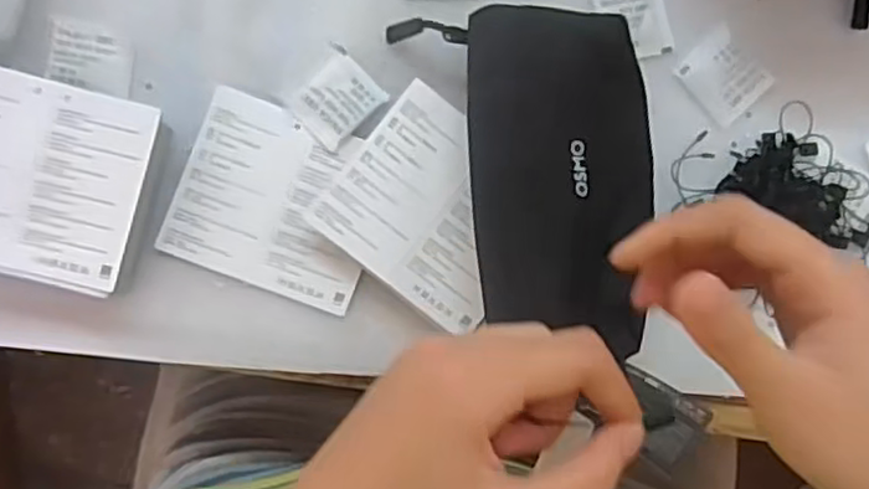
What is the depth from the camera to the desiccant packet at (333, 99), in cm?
41.3
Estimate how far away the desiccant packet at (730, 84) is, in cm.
43.3
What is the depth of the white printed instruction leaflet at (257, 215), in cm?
40.9
